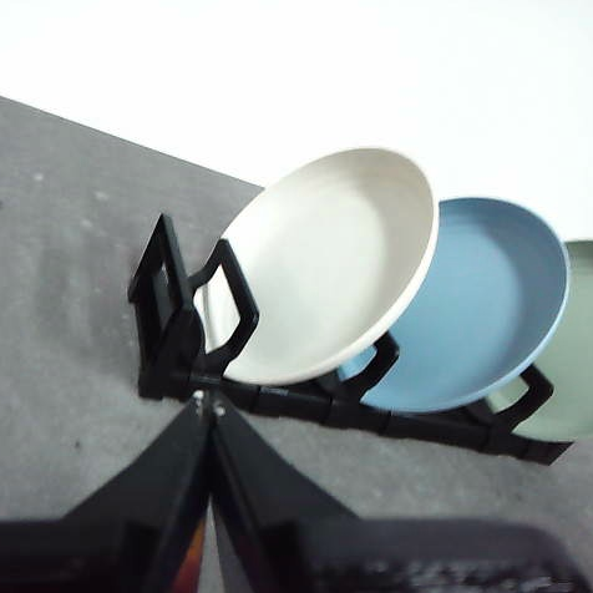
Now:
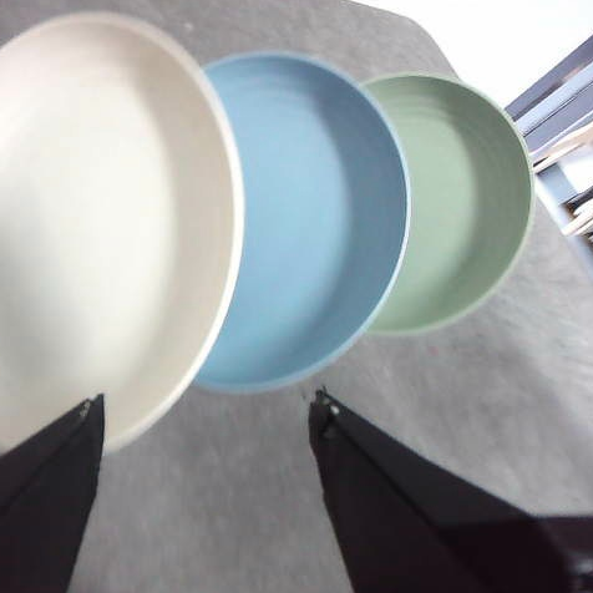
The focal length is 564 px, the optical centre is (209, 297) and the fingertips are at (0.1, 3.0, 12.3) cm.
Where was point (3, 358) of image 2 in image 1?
[254, 345]
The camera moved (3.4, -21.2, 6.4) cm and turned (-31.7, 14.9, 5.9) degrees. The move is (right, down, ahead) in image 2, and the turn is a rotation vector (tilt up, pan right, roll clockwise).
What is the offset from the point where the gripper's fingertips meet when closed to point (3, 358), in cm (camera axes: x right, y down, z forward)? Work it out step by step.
In image 1: (254, 345)
Lens distortion: small
With the camera's turn undone = (254, 345) rotated by (31.7, -14.9, -5.9) degrees = (86, 11)
Disparity in y = 11 - 358 = -347 px
Pixels from centre = 11 - 297 = -286 px
Depth = (focal length × move down - pixels from centre × move ahead) / disparity = (564 × (-21.2) - (-286) × 6.4) / (-347) = (-11956.8 - (-1830.4)) / (-347) = -10126.4 / (-347) = 29.2 cm
Right of the camera = (x - centre x) × depth / focal length = (3 - 209) × 29.2 / 564 = -10.7 cm
Down from the camera = (y - centre y) × depth / focal length = (358 - 297) × 29.2 / 564 = 3.2 cm
Offset = (right, down, depth) - fingertips = (-10.7, 3.2, 29.2) - (0.1, 3.0, 12.3) = (-10.8, 0.2, 16.9) cm
Between the fingers? no
